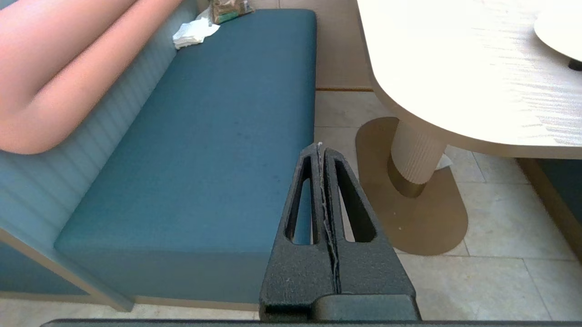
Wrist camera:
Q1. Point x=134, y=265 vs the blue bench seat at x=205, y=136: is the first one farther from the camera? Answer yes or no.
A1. no

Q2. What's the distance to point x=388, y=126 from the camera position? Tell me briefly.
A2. It's 151.2 cm away.

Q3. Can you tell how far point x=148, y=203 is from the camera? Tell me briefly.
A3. Somewhere near 63.4 cm.

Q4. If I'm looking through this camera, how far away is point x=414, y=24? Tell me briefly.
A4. Estimated at 53.5 cm.

